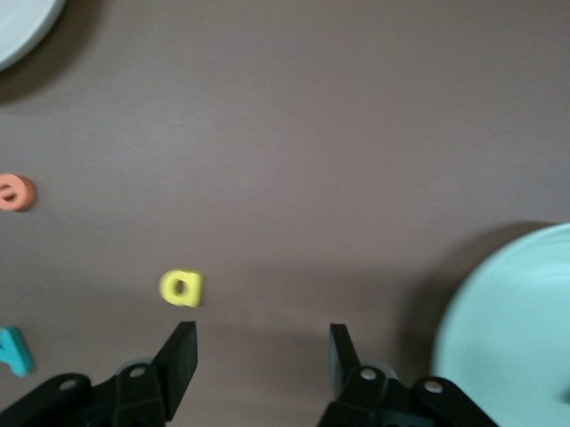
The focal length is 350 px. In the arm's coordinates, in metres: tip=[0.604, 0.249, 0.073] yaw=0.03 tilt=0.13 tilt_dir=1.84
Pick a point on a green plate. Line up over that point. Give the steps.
Green plate: pixel (503, 335)
Spot straight below the gripper: (274, 299)
Error right in the image ≈ 0.157 m
Error up in the image ≈ -0.025 m
Image right, in the arm's axes = (cos(yaw), sin(yaw)) = (cos(0.03), sin(0.03)) = (1.000, 0.030)
Image up, in the arm's axes = (-sin(yaw), cos(yaw)) = (-0.030, 1.000)
Move = error right * image right + error up * image up = 0.157 * (1.000, 0.030) + (-0.025) * (-0.030, 1.000) = (0.158, -0.020) m
New position = tip + move = (0.604, 0.249) + (0.158, -0.020) = (0.762, 0.229) m
Distance to move = sqrt(0.158^2 + (-0.020)^2) = 0.159 m
Already lined up (within 0.02 m)? 0.159 >= 0.02, so no
